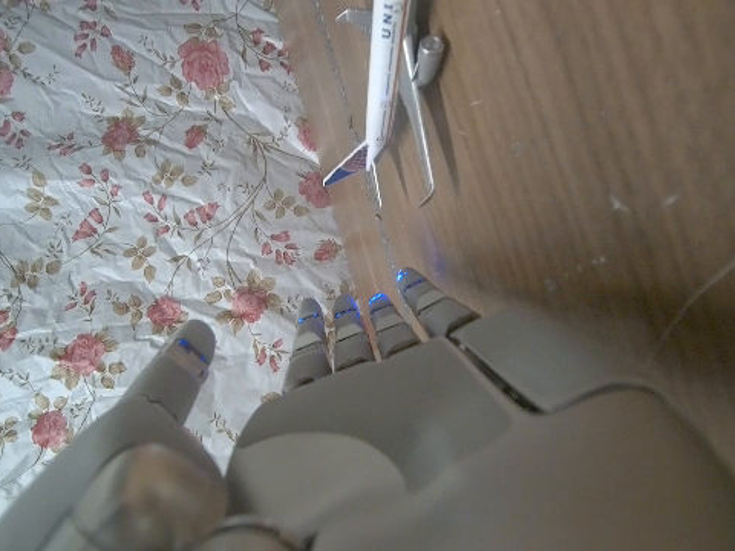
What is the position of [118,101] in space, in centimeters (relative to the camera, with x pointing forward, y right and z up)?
(53.1, -40.6, 25.9)

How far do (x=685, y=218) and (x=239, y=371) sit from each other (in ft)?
1.66

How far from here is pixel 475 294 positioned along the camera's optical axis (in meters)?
0.18

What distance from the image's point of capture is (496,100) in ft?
0.41

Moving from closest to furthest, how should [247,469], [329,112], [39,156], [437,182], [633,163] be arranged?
[247,469], [633,163], [437,182], [329,112], [39,156]

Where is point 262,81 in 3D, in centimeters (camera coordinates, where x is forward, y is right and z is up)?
(57.1, -17.9, 30.0)

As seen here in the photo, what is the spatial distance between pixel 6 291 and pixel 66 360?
13.5 cm

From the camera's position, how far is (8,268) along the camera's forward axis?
1.520 feet

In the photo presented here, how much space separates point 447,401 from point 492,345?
1.7 cm

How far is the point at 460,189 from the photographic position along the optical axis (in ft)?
0.54

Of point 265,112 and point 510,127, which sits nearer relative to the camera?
point 510,127

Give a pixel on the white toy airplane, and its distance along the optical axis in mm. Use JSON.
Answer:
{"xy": [386, 92], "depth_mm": 169}

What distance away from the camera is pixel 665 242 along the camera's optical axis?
0.09 m

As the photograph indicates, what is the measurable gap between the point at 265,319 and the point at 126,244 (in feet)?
0.79

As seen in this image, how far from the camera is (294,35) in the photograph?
46.6 cm

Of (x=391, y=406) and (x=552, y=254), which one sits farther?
(x=552, y=254)

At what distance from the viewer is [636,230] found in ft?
0.30

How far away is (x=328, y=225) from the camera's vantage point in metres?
0.56
